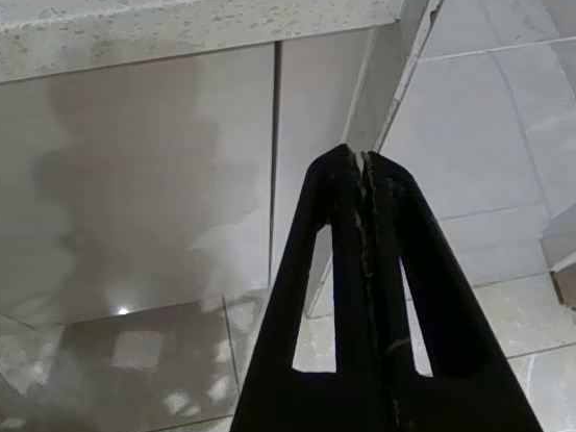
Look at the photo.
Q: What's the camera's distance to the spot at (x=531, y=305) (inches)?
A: 40.8 in
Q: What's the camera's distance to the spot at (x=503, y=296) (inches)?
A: 40.9 in
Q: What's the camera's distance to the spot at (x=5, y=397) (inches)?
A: 37.6 in
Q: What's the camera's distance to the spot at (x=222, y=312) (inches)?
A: 39.6 in
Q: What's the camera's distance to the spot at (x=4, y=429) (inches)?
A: 37.1 in
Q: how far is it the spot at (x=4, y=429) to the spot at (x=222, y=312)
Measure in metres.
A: 0.342 m
